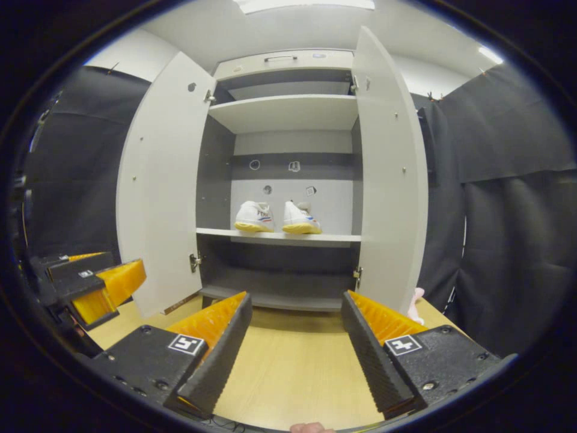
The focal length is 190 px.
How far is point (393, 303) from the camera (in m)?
0.233
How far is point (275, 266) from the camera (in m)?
0.744
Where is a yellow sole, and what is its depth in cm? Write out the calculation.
Location: (249, 227)
Edge pixels: (234, 225), (273, 231)
Apparent size = √((273 - 234)² + (231 - 225)²) = 39 px
Actual size ≈ 10.0 cm
Depth = focal length · actual size / apparent size = 190 · 10.0 / 39 = 48.7 cm
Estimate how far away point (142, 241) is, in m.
0.313
